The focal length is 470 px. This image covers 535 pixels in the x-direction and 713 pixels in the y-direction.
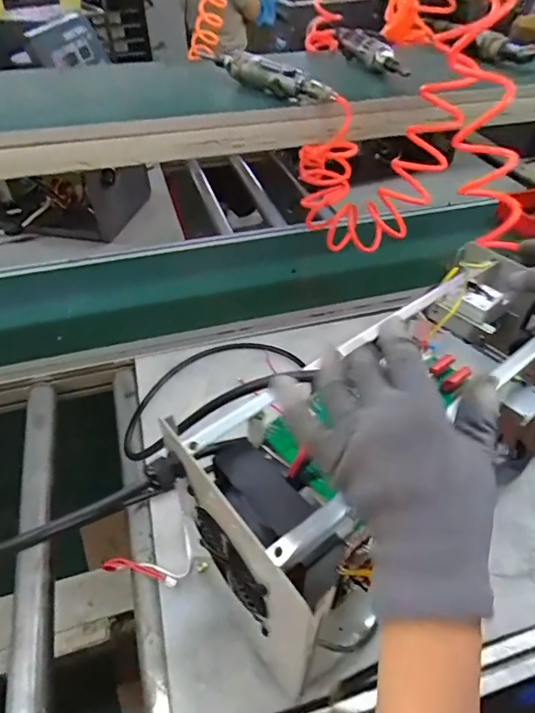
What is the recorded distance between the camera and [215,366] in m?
0.868

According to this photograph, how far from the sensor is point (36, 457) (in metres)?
0.751

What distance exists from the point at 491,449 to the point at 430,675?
0.124 m

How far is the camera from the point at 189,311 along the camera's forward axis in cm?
106.6

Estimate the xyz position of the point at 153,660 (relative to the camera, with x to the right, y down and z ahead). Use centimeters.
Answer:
(-13.4, 36.0, 55.9)

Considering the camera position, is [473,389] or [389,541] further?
[473,389]

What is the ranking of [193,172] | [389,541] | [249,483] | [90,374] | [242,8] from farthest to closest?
[242,8] → [193,172] → [90,374] → [249,483] → [389,541]

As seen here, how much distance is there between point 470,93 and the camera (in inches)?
29.32

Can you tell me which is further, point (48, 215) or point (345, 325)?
point (48, 215)

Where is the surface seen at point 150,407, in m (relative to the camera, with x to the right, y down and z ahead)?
(-0.196, 0.086, 0.793)

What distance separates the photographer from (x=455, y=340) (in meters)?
0.580

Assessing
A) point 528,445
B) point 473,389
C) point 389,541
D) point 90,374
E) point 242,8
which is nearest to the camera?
point 389,541

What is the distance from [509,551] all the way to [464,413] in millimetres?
455

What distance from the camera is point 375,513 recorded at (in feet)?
0.849

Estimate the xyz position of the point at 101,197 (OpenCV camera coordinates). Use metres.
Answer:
(-0.398, -0.382, 1.134)

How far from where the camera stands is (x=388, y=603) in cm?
24.4

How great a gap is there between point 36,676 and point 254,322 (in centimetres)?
65.8

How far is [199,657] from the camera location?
54.4cm

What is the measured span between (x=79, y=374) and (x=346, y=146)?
2.049 feet

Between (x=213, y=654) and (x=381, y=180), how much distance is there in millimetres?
1351

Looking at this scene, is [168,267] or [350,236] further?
[168,267]

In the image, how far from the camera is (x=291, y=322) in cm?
97.9

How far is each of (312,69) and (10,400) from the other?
2.957 ft
